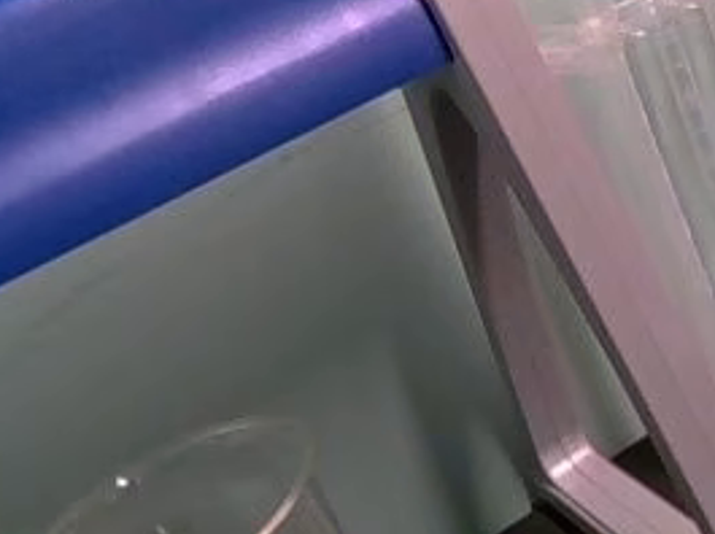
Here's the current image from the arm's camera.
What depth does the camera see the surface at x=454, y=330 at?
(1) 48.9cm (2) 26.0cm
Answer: 1
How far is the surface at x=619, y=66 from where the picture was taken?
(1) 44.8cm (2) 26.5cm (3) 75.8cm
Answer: 1
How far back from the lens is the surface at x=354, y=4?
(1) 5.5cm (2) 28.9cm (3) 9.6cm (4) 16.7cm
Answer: 2
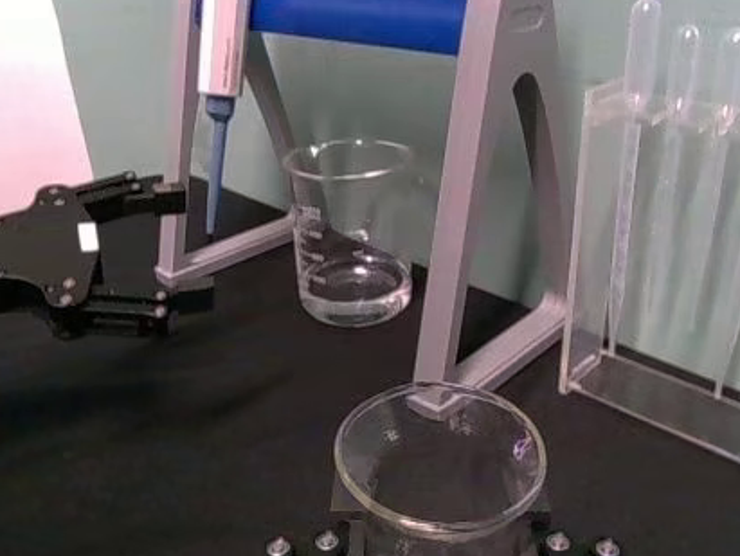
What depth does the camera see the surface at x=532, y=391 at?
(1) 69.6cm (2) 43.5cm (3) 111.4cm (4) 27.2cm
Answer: 2
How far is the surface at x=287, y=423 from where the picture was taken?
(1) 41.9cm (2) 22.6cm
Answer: 1
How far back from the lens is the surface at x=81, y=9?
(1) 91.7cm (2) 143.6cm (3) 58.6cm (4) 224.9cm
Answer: 1
